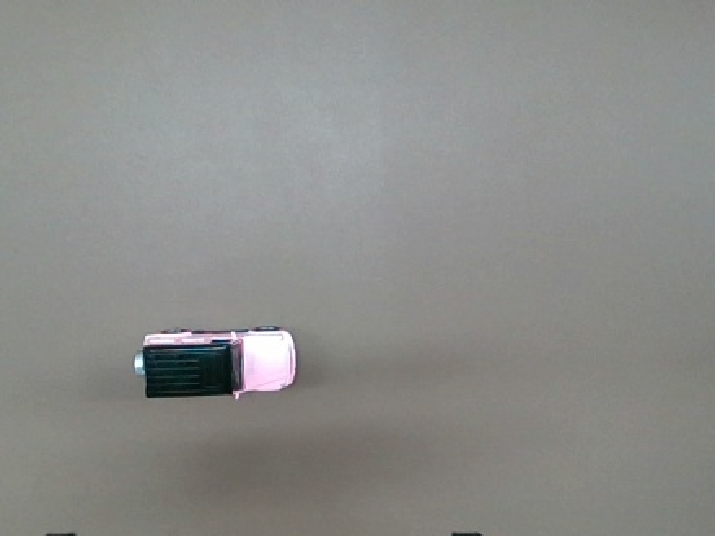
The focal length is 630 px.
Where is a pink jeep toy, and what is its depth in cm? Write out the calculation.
Pixel: (183, 364)
Opposite edges: (134, 365), (295, 360)
Size in pixels = sqrt((295 - 134)^2 + (365 - 360)^2) = 161 px
Actual size ≈ 13.1 cm
Depth = focal length * actual size / size in pixels = 630 * 13.1 / 161 = 51.3 cm
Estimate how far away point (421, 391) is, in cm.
56.4
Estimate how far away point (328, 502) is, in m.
0.575
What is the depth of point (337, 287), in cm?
55.0
